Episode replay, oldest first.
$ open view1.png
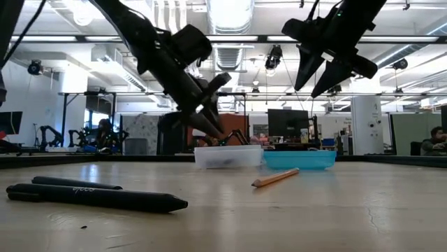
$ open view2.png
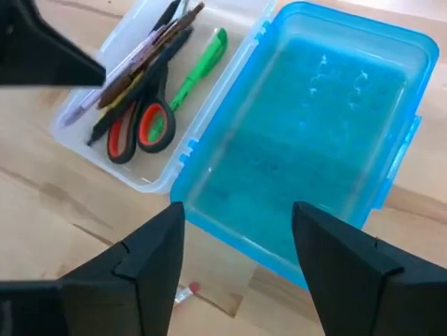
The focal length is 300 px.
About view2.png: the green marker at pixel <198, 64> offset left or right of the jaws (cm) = left by 3.0
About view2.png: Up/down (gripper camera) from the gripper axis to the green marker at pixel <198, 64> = up
